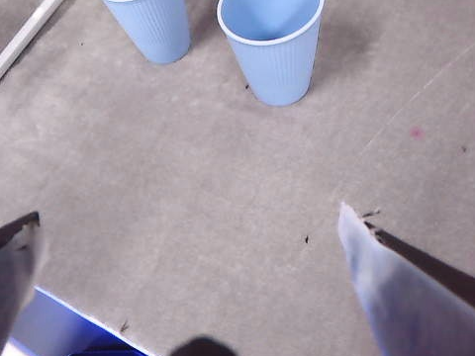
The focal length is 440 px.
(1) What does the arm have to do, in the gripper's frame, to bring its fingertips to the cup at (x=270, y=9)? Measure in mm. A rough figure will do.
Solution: Right: 67 millimeters, up: 36 millimeters, forward: 296 millimeters
